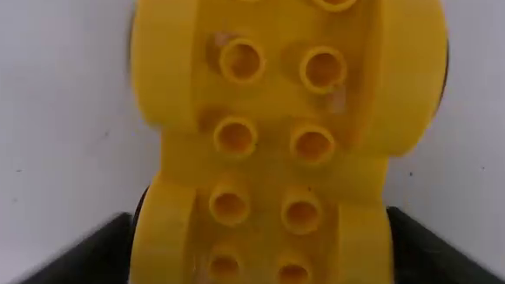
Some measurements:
Query: Is the yellow block near (289, 57) less than 20 millimetres from where the fingers end? Answer yes or no.
Result: no
